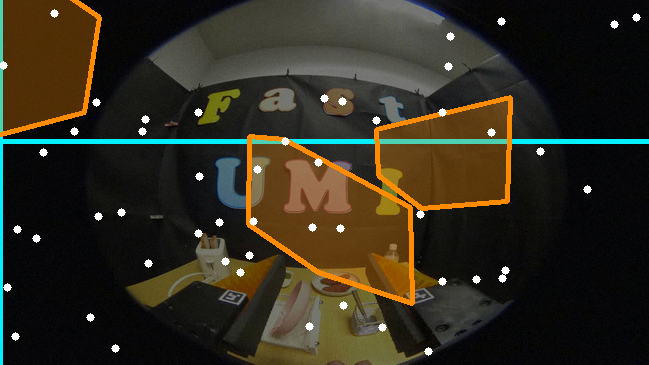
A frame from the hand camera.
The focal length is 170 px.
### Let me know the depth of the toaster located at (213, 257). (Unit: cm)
46.4 centimeters

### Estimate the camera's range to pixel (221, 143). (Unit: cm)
75.8 centimeters

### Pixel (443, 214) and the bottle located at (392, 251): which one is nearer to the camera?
The bottle located at (392, 251)

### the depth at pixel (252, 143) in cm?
78.4 centimeters

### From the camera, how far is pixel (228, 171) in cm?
76.0 centimeters

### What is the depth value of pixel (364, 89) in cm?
88.4 centimeters

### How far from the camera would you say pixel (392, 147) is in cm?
88.6 centimeters

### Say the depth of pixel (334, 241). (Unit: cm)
80.7 centimeters

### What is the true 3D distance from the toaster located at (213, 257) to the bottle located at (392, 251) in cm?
68.6 centimeters

